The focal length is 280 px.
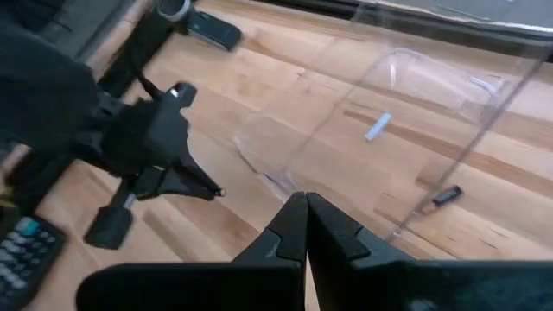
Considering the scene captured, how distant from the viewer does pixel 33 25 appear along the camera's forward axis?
266.1 centimetres

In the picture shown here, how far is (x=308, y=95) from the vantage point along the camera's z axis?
390 millimetres

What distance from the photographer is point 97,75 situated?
23.21 inches

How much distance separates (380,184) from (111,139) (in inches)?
10.60

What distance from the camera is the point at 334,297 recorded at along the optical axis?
6.9cm

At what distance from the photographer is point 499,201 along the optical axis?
26.9cm

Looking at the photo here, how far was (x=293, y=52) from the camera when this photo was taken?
429mm

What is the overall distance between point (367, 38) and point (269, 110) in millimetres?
170

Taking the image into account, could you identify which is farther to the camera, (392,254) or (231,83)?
(231,83)

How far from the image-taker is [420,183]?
29.9 cm

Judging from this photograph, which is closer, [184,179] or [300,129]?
[184,179]

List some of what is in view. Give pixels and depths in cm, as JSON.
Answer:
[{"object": "pale battery", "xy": [378, 126], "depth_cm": 33.9}]

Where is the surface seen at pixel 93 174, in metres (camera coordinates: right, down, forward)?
(-0.324, 0.032, 0.478)

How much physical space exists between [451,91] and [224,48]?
1.148 feet

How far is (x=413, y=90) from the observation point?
341 millimetres

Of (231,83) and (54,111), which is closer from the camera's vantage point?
(54,111)

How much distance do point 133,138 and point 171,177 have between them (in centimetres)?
6.7

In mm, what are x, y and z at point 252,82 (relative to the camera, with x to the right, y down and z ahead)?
(-46, -114, 434)
